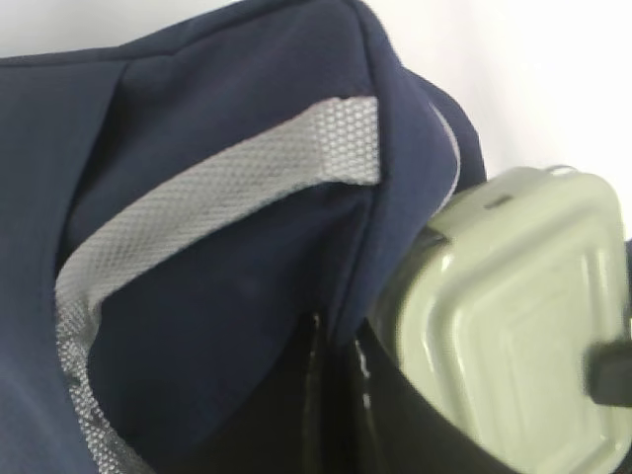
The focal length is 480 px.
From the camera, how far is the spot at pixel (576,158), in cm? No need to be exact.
Approximately 47 cm.
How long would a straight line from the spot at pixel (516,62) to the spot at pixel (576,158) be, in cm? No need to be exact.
Roughly 11 cm.
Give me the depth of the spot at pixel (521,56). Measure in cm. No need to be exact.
Maybe 43 cm.
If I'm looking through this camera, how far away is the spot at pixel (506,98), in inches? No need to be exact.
Its depth is about 17 in.
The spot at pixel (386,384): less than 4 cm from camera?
No
